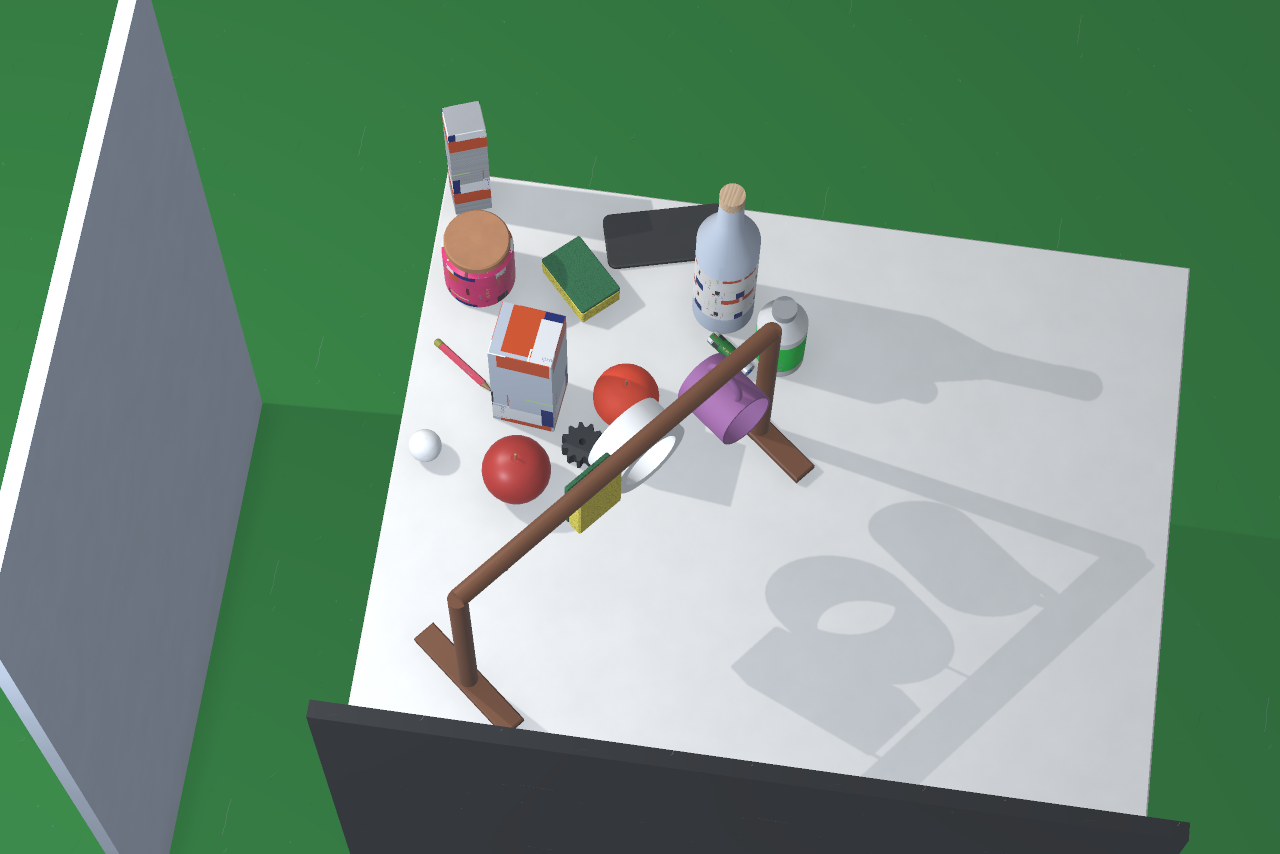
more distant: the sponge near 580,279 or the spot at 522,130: the spot at 522,130
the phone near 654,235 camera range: 3.67 m
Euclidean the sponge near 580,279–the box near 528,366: 0.24 m
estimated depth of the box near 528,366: 3.41 m
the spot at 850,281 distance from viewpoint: 3.66 m
